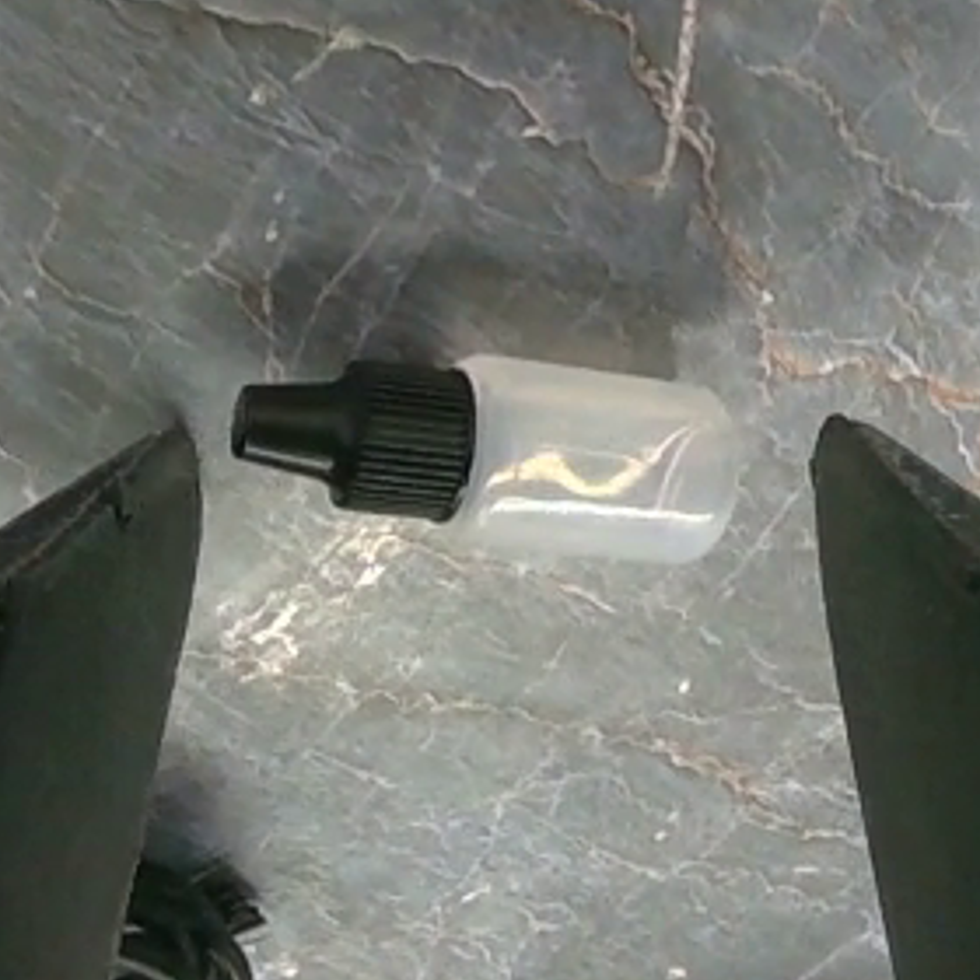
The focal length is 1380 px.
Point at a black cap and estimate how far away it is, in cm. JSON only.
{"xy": [383, 432], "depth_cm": 13.7}
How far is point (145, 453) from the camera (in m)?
0.137
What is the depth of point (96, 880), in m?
0.115
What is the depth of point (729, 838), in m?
0.206
